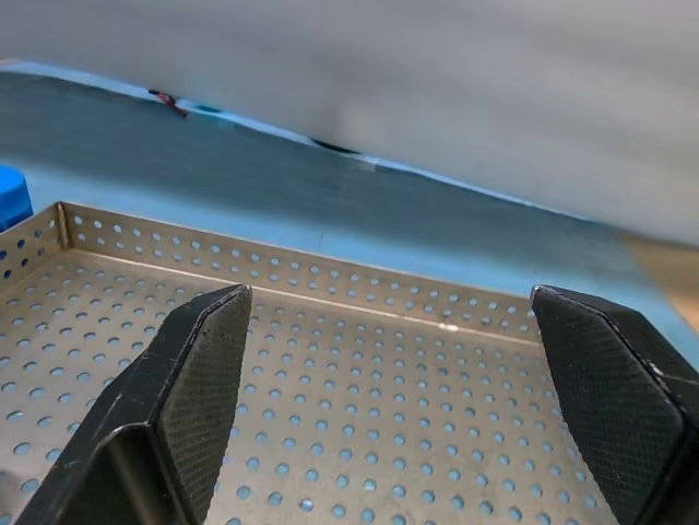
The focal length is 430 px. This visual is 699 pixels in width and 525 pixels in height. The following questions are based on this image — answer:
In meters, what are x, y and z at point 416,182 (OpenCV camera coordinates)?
(0.094, -0.101, 0.554)

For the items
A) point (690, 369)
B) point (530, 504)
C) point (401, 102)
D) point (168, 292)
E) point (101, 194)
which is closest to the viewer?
point (690, 369)

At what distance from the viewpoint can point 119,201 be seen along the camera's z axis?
382 millimetres

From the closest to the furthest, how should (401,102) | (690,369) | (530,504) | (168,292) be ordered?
(690,369), (530,504), (168,292), (401,102)

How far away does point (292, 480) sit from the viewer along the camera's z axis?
20.3cm

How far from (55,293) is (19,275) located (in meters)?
0.025

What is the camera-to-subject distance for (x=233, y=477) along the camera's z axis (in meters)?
0.199

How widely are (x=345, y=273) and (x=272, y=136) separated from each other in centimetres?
34.6

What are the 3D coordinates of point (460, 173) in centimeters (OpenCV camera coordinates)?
(15.0, -11.3, 55.5)

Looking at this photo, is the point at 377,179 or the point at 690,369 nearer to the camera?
the point at 690,369

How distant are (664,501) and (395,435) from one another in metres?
0.185

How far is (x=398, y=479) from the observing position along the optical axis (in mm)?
213

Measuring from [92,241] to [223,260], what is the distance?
3.74 inches

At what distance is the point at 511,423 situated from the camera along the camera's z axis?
25.8 cm

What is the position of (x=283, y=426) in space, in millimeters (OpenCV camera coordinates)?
(-32, 87, 227)

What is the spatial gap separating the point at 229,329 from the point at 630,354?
2.83 inches

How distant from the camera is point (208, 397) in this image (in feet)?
0.245

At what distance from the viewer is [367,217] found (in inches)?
17.62

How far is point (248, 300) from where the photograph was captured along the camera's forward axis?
3.93 inches

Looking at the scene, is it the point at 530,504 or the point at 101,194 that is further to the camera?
the point at 101,194

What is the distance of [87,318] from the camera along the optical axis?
0.260 m

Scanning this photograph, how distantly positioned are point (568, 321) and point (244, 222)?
334 millimetres

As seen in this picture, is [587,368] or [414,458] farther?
[414,458]
